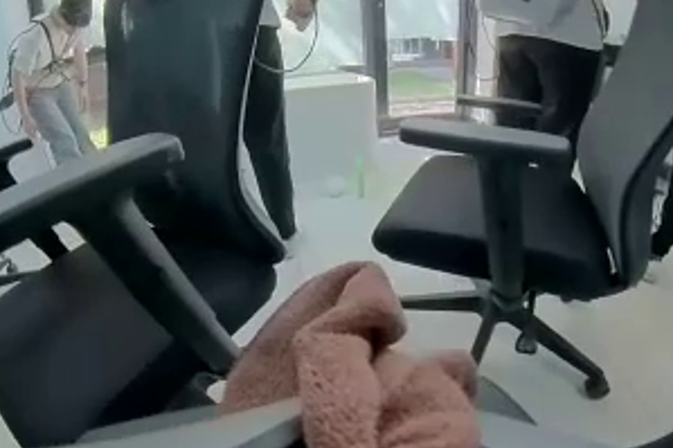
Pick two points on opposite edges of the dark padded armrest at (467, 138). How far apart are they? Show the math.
True size ≈ 23.2 cm
Endpoints: (401, 128), (572, 155)
Size in the image = √((572 − 401)² + (155 − 128)²) = 173 px
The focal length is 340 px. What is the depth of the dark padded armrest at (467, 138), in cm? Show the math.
Distance from the camera = focal length × true size ÷ size in the image = 340 × 23.2 ÷ 173 = 45.6 cm
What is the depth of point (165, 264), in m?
0.328
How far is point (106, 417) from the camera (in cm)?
32.1
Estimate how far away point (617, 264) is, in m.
0.511
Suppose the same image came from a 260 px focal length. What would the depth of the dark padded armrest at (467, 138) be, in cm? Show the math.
Distance from the camera = focal length × true size ÷ size in the image = 260 × 23.2 ÷ 173 = 34.9 cm
